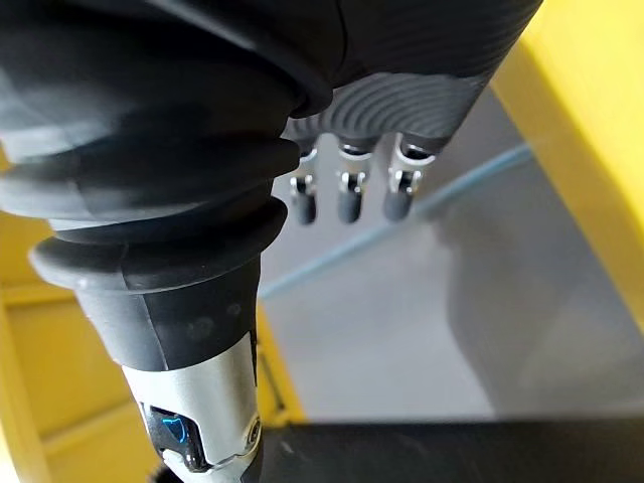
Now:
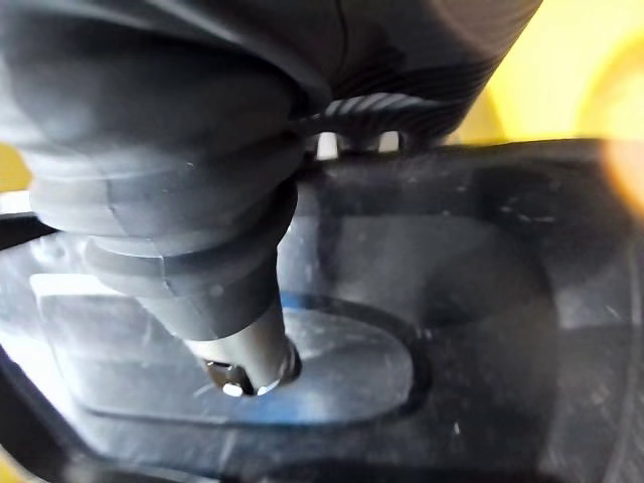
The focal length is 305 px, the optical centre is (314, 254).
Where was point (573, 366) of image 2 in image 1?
out of view
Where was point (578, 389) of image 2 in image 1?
out of view
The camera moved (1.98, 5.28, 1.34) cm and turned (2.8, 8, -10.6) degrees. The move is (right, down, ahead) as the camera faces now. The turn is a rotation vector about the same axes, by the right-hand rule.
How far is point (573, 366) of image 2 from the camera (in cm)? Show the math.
Same point in image 1: out of view, so can't triangulate
Depth by eye: about 10.7 cm
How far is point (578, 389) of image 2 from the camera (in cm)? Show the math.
Same point in image 1: out of view, so can't triangulate
Depth by eye: about 10.7 cm
